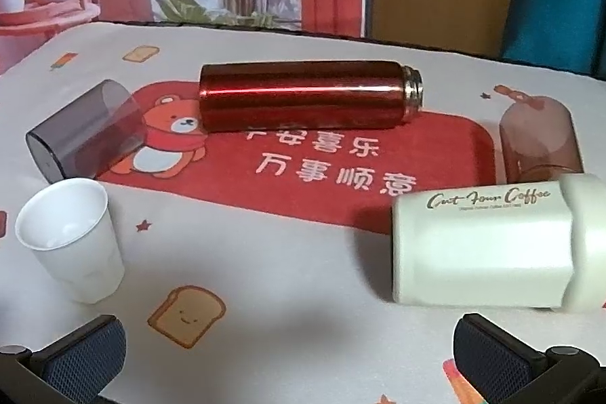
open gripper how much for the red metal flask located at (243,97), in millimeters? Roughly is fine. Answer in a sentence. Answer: I'd say 62 millimetres.
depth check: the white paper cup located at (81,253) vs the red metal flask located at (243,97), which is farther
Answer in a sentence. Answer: The red metal flask sits farther back.
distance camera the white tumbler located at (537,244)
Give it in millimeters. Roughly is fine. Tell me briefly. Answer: Roughly 263 millimetres from the viewpoint.
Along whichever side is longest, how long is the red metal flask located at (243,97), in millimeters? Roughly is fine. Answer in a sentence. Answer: It measures roughly 198 millimetres.
